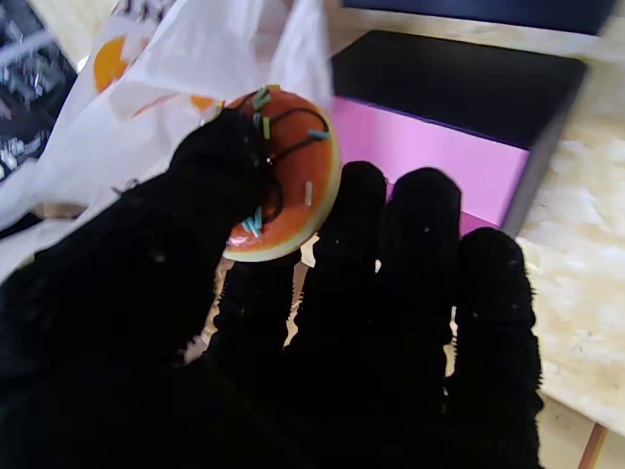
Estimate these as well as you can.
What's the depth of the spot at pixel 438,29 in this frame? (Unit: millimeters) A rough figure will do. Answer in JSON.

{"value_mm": 209}

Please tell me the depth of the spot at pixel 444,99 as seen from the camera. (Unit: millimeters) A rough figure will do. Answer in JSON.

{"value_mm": 172}

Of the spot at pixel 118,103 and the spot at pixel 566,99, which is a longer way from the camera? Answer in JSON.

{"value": "spot at pixel 118,103"}

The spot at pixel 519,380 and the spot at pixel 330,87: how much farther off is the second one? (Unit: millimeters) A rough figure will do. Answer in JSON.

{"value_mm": 72}

